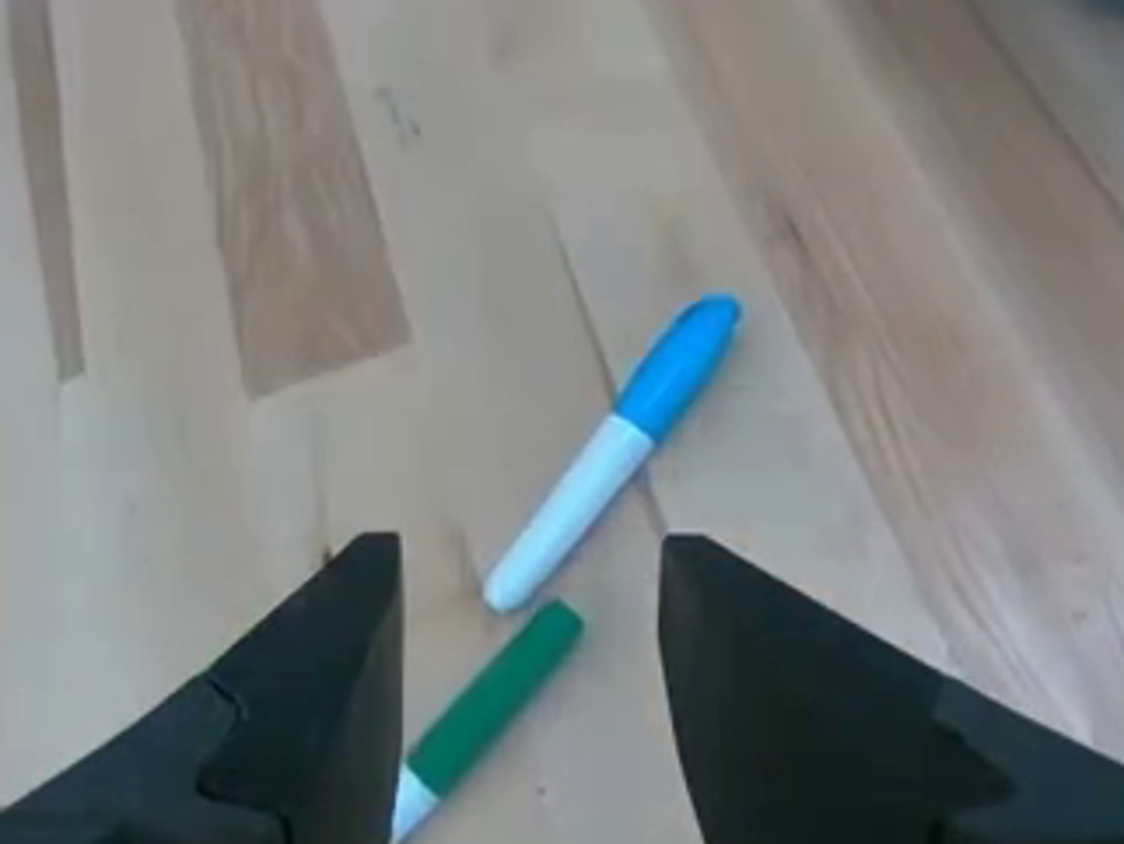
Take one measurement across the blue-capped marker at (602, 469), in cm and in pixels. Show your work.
Real size ~ 8.6 cm
Opposite edges: (502, 611), (724, 300)
Apparent size = sqrt((724 - 502)**2 + (611 - 300)**2) = 382 px
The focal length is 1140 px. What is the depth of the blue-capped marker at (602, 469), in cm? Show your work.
Depth = focal length * real size / apparent size = 1140 * 8.6 / 382 = 25.7 cm
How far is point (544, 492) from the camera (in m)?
0.260
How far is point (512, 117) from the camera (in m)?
0.310
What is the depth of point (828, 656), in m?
0.078
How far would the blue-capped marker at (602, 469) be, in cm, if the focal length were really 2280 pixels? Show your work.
Depth = focal length * real size / apparent size = 2280 * 8.6 / 382 = 51.3 cm
